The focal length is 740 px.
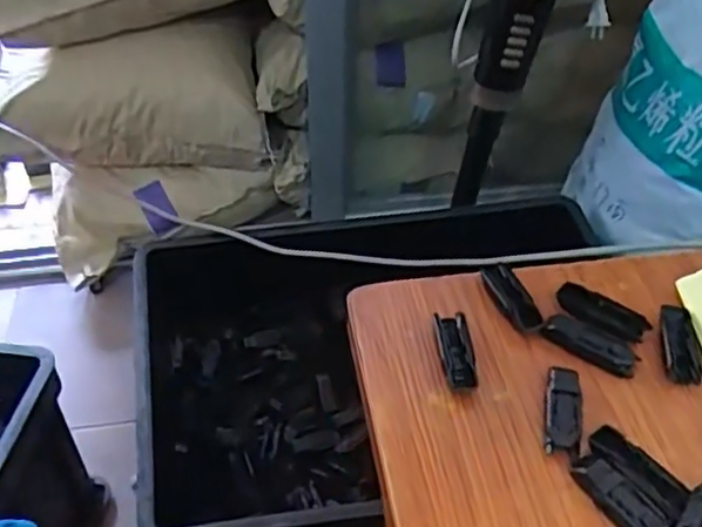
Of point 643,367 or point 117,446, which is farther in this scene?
point 117,446

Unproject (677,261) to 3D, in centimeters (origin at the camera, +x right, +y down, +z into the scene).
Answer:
(25.1, -0.2, 56.9)

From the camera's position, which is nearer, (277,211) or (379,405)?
(379,405)

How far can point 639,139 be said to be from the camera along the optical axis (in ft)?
2.992

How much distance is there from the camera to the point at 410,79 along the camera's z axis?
3.942ft

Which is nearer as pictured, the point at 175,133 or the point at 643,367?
the point at 643,367

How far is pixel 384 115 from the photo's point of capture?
125.8 cm

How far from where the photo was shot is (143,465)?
78.6 cm

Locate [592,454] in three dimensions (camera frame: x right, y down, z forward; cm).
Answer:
(14.6, 11.6, 45.0)

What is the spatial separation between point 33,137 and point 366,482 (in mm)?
748

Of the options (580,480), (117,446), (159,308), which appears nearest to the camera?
(580,480)

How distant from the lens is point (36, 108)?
114.6 centimetres

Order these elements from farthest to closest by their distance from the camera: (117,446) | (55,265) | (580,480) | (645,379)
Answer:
(55,265) → (117,446) → (645,379) → (580,480)

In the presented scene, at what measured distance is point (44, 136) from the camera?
1.173 metres

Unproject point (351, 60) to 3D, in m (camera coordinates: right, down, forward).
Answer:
(0.001, -0.326, 1.195)

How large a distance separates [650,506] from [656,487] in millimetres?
13

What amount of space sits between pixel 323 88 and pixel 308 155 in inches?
5.78

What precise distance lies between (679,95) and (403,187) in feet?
2.034

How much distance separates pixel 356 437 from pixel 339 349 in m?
0.114

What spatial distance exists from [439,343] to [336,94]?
0.838 m

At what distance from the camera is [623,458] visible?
0.442 metres

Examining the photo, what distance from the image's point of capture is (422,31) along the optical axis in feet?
3.757

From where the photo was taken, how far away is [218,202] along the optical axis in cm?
132.4
